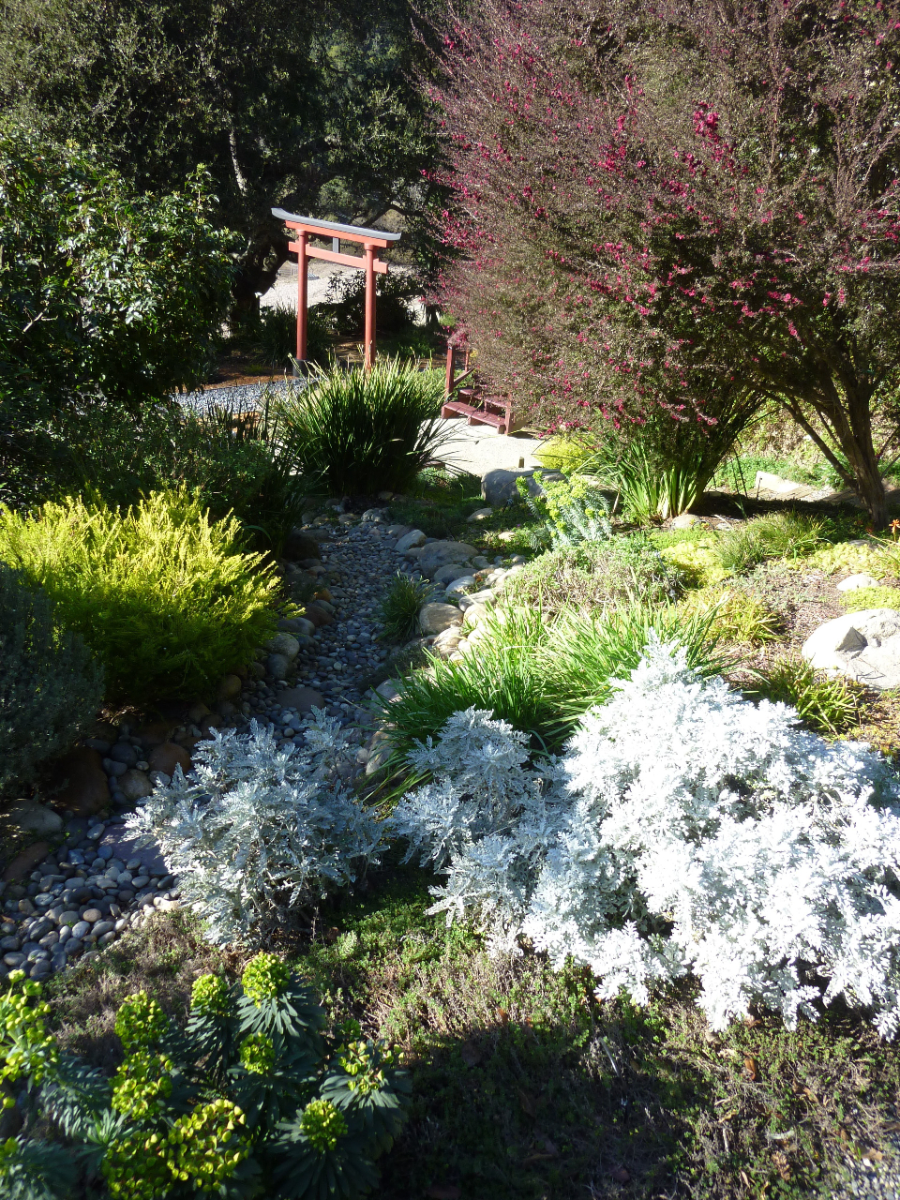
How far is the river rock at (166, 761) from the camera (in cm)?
328.0
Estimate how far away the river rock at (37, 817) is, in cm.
287.0
